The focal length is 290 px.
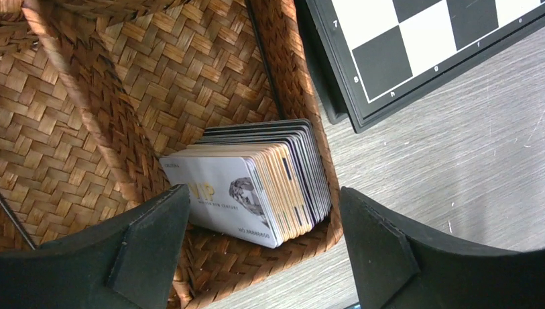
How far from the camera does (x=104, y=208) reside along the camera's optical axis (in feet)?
0.648

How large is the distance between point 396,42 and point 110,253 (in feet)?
0.614

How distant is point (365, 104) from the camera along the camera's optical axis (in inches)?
7.39

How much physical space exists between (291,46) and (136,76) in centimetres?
10.8

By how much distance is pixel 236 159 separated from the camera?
149mm

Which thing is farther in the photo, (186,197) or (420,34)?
(420,34)

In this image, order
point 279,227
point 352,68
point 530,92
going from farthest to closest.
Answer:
point 530,92
point 352,68
point 279,227

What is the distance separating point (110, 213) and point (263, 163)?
0.413 ft

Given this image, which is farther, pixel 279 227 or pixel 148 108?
pixel 148 108

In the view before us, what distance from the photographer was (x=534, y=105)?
0.278 m

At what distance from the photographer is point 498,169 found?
11.35 inches

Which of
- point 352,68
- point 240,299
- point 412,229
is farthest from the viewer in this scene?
point 240,299

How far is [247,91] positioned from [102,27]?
0.094 metres

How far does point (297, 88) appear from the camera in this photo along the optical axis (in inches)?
5.76

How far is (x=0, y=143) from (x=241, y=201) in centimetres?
15.2

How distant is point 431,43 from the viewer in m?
0.188

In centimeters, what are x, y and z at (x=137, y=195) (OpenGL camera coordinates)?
(-6.2, -1.9, -13.1)

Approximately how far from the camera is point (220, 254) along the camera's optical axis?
183 mm

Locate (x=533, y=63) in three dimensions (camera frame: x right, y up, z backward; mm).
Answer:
(237, 82, -264)

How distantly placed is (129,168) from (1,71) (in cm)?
10.8

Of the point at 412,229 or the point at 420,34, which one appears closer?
the point at 412,229

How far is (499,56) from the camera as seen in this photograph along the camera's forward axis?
0.252 meters

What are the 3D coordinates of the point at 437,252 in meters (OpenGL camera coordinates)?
(0.037, -0.022, -0.065)
